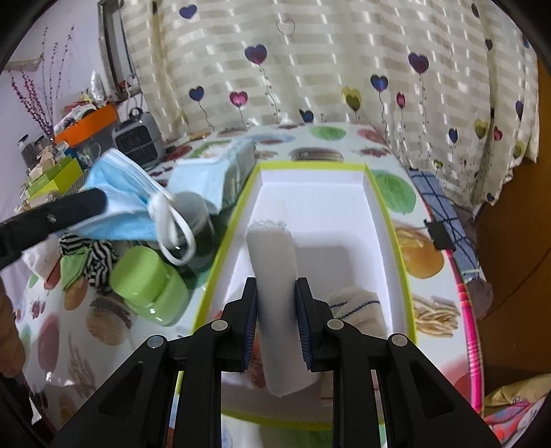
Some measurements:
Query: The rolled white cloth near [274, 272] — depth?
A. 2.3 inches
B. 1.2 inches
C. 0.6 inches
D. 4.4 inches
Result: D.
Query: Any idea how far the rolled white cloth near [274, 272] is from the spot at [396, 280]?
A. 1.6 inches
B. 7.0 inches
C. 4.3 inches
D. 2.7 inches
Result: C.
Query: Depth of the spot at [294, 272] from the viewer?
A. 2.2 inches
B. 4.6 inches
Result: B.
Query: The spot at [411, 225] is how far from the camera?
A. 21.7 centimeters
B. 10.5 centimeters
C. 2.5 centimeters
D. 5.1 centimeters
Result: A.
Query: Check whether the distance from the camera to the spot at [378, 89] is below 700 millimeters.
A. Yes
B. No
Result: A.
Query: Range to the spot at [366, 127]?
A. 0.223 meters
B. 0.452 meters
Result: B.
